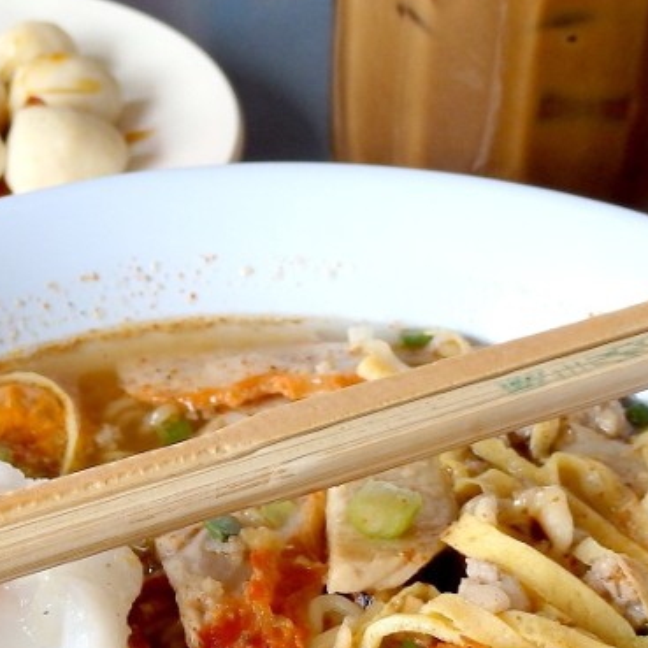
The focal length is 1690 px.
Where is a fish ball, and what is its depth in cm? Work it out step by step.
Position in the image: (60, 148)
Edges: (7, 151), (125, 143)
Apparent size = √((125 − 7)² + (151 − 143)²) = 118 px
True size ≈ 2.2 cm
Depth = focal length × true size / apparent size = 1690 × 2.2 / 118 = 31.5 cm
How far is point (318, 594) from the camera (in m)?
0.226
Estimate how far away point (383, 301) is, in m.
0.259
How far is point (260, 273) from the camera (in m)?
0.259
